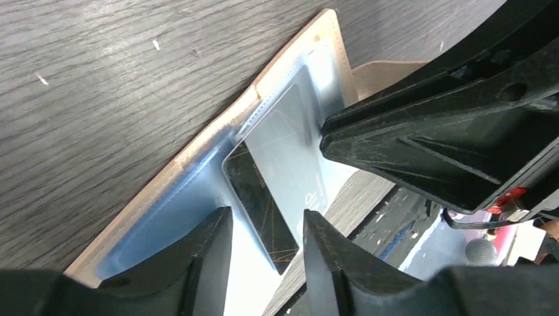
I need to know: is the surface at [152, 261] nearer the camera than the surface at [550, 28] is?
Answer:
yes
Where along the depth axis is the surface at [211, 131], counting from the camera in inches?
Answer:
approx. 5.4 inches
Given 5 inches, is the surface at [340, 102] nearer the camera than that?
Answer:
no
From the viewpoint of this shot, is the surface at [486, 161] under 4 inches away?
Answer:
no
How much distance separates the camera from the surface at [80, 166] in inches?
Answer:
approx. 4.2 inches
